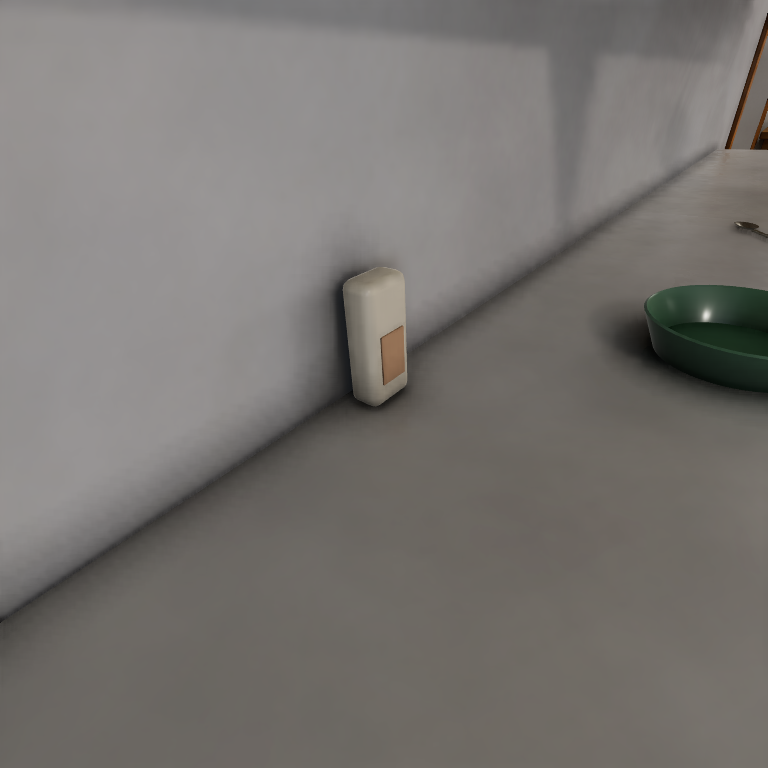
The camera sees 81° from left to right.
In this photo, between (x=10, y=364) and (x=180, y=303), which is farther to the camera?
(x=180, y=303)

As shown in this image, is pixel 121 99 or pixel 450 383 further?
pixel 450 383

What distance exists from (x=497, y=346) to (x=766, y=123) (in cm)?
381.6

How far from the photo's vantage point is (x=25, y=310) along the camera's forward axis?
0.186 meters

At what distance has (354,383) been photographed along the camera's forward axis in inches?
13.55

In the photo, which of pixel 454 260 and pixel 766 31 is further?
pixel 766 31

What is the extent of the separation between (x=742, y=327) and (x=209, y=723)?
50.8 centimetres

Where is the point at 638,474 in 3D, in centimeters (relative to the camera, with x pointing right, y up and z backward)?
(15.6, -5.6, -27.5)

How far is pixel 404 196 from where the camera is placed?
35.0 centimetres

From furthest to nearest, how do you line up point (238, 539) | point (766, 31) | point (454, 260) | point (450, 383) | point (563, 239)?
1. point (766, 31)
2. point (563, 239)
3. point (454, 260)
4. point (450, 383)
5. point (238, 539)

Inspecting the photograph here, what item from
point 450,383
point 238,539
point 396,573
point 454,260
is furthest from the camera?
point 454,260

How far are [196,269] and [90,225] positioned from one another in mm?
52

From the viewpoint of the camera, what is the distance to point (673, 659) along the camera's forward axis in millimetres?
186

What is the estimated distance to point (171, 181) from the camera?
21.4 centimetres

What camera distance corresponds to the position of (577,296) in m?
0.515

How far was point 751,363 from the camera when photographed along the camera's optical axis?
32.2 cm

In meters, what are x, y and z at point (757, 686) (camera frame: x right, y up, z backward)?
(0.147, -0.119, -0.176)

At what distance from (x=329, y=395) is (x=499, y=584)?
19.0cm

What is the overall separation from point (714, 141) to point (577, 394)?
5.439ft

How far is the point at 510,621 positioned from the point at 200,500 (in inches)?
7.40

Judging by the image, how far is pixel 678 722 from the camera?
0.168 metres

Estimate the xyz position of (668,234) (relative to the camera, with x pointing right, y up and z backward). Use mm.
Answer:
(449, 236, -708)

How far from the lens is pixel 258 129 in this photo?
9.45 inches
